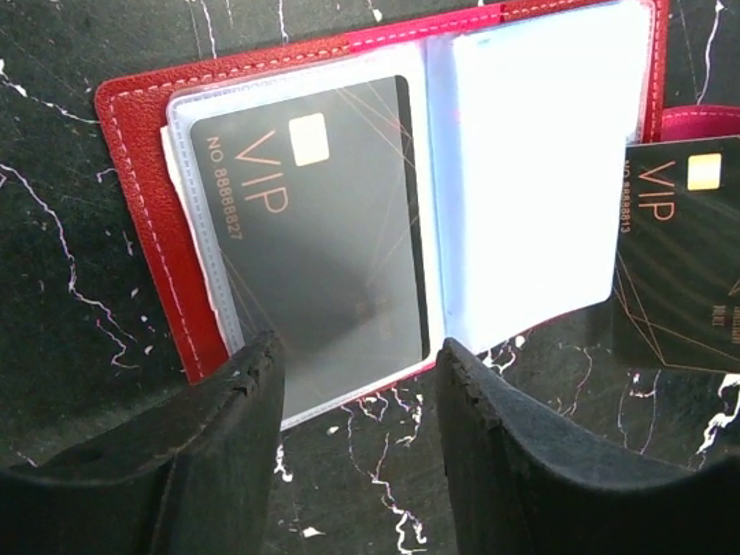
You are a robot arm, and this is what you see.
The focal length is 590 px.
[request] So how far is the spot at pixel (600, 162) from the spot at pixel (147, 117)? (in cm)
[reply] 12.8 centimeters
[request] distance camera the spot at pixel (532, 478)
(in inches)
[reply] 2.5 inches
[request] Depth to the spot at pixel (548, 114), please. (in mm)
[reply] 162 millimeters
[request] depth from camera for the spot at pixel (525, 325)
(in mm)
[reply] 193 millimeters
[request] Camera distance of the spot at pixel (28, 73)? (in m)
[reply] 0.117 meters
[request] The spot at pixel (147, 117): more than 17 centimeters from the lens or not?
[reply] no
